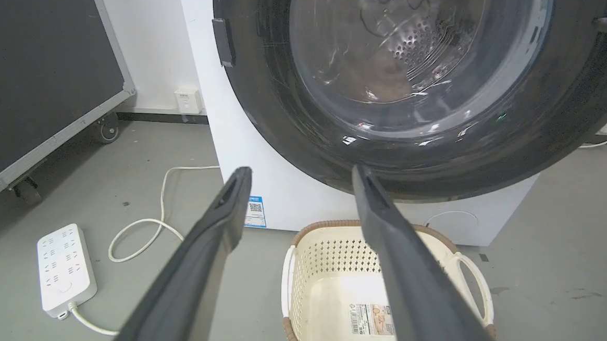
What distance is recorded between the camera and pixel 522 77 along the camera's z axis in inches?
12.45

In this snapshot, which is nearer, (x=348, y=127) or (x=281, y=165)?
(x=348, y=127)

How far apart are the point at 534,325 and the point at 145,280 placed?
0.819 m

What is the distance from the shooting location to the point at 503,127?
1.156 feet

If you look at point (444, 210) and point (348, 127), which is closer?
point (348, 127)

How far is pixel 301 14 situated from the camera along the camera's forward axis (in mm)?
351

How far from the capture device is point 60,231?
65.3 cm

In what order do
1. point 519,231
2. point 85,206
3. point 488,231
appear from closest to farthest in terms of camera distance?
1. point 488,231
2. point 519,231
3. point 85,206

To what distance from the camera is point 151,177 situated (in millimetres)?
858

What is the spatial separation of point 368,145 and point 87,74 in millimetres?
991

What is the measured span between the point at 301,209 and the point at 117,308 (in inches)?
17.20

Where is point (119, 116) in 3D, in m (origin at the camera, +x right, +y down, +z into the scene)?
(-0.858, -0.252, 1.163)

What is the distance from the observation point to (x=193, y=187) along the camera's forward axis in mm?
812

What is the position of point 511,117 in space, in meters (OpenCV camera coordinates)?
(0.291, -0.074, 0.342)

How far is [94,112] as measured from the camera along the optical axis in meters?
0.884

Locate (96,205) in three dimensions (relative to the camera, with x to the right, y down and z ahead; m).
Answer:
(-0.627, 0.106, 0.764)

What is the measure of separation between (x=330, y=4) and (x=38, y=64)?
0.854m

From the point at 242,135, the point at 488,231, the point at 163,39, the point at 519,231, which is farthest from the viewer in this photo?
the point at 163,39

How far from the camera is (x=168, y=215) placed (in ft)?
2.370

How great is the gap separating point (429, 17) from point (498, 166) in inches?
9.62

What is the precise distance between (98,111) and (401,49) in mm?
1037

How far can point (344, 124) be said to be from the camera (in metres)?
0.431

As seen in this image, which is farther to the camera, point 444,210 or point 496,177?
point 444,210
